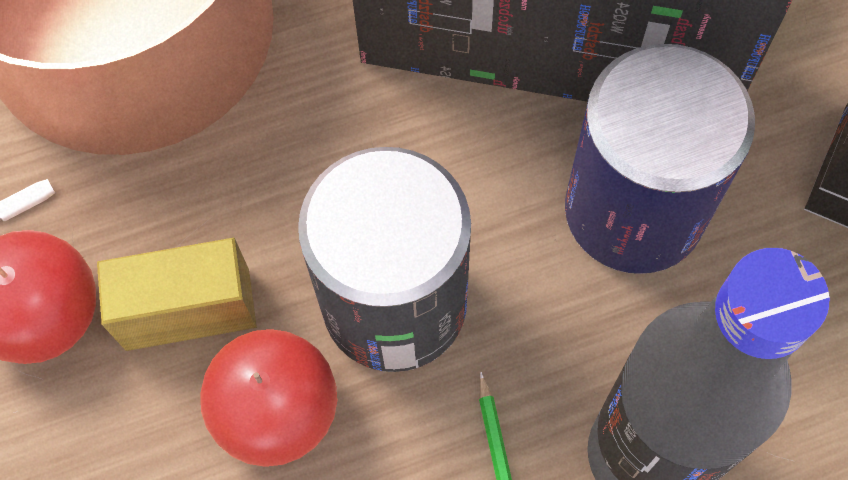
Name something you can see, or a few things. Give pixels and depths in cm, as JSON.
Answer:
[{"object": "block", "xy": [176, 294], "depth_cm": 53.7}]

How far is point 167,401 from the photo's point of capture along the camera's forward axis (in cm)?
56.5

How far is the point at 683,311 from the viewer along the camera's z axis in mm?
413

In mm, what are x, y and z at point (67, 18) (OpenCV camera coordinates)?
(-204, -127, 647)

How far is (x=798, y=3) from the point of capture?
25.46 inches

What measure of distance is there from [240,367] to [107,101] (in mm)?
155

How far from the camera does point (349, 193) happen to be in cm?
48.5

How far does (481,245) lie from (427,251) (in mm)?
123

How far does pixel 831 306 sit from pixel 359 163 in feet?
0.854

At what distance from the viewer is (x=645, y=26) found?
1.796 feet

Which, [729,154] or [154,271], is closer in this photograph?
[729,154]

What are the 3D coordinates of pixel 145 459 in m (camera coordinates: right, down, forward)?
(-0.136, 0.108, 0.554)

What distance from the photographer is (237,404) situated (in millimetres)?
506

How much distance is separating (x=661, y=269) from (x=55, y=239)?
0.303 meters

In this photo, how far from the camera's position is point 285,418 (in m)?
0.506

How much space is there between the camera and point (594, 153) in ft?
1.650

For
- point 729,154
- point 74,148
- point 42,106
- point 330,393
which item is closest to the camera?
point 729,154

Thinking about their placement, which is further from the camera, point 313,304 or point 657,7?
point 313,304
